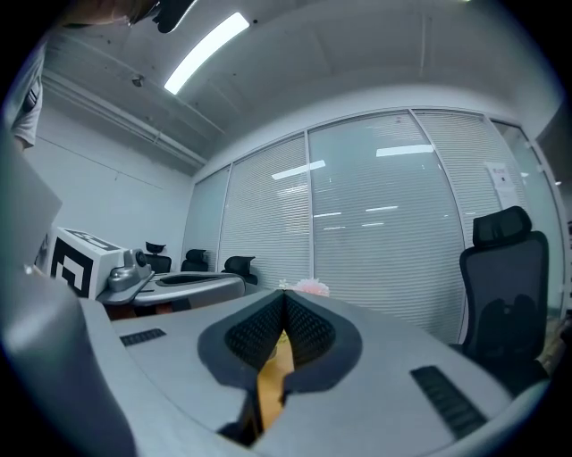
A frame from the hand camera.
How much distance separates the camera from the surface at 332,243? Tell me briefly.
0.90 metres, roughly.

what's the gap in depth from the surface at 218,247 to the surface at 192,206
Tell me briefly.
Looks like 0.61 metres.

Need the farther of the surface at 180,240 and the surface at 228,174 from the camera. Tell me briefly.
The surface at 180,240, by depth.

